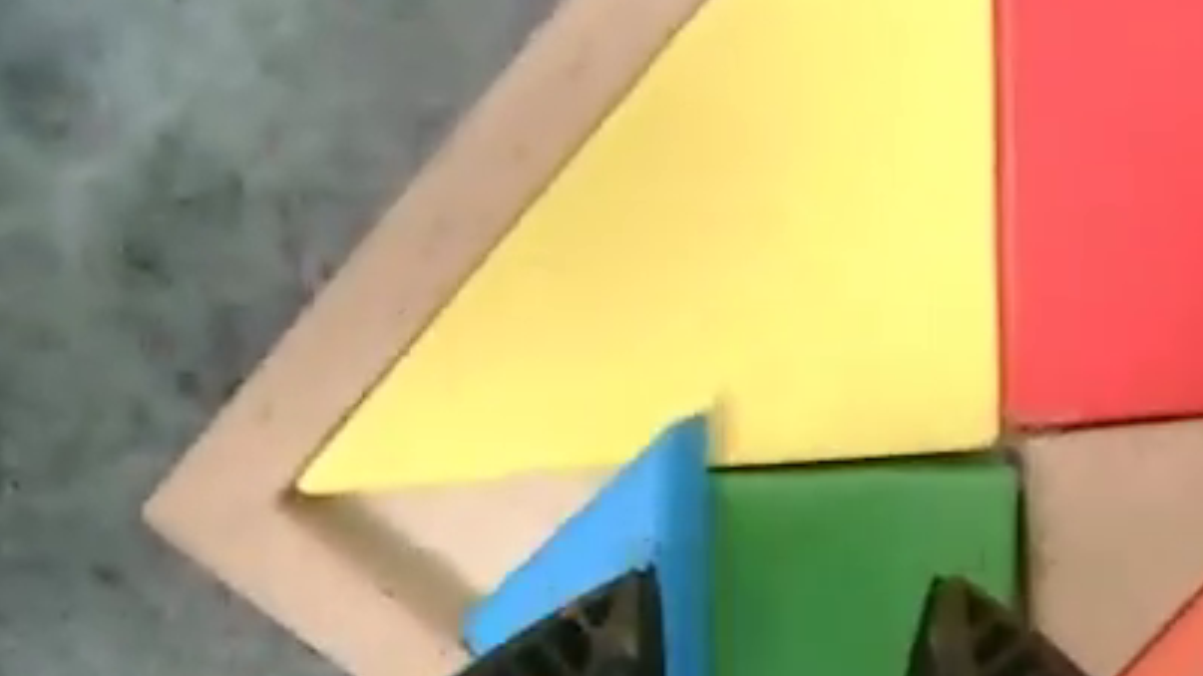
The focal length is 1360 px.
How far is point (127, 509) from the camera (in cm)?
13.9
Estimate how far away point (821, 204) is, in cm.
12.9
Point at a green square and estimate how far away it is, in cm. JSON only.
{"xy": [836, 551], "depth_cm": 13.5}
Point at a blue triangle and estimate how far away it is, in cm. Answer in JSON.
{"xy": [647, 515], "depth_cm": 12.7}
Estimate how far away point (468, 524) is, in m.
0.139
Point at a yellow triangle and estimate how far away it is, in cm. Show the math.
Pixel: (761, 252)
Edges: (636, 89), (995, 396)
Size in the image = sqrt((995 - 636)^2 + (396 - 89)^2) = 472 px
Actual size: about 4.6 cm
Depth = focal length * actual size / size in the image = 1360 * 4.6 / 472 = 13.3 cm
